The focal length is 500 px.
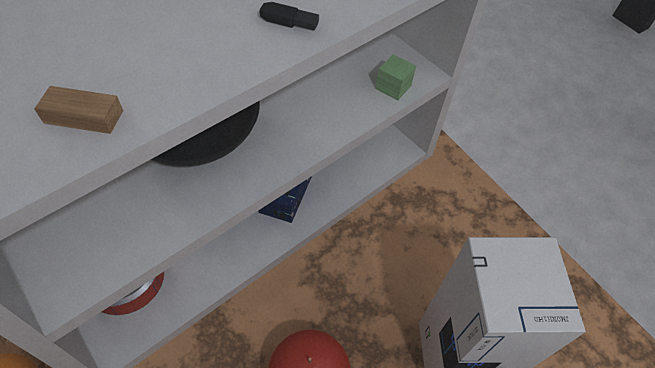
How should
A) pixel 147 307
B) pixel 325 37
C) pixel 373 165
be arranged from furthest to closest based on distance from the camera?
pixel 373 165
pixel 147 307
pixel 325 37

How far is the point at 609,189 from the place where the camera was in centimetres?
166.6

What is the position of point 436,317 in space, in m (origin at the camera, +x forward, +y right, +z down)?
(0.486, 0.106, 0.131)

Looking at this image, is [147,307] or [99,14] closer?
[99,14]

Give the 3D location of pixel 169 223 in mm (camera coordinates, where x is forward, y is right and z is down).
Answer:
(442, -141, 35)

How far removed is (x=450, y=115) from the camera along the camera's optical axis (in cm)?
182.7

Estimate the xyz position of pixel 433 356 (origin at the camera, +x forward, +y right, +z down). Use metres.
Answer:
(0.494, 0.106, 0.172)

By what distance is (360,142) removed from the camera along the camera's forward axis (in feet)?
1.700

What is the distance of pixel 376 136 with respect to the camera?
69.2cm

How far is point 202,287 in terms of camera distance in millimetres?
557

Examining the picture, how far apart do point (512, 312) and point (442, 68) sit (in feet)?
1.008

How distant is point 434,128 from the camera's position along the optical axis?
0.636 metres

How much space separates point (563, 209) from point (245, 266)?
1.350 metres

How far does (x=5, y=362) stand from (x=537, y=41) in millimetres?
2154

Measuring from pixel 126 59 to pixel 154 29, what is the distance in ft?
0.120

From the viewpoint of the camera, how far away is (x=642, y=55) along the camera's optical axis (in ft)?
6.770

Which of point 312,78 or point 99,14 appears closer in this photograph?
point 99,14

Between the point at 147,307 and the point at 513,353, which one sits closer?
the point at 513,353

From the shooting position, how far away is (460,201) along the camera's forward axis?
2.153 ft

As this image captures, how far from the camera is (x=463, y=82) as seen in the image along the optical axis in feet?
6.325

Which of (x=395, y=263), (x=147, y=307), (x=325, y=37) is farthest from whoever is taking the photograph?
(x=395, y=263)

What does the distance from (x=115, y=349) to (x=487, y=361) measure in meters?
0.368

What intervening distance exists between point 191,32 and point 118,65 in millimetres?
59
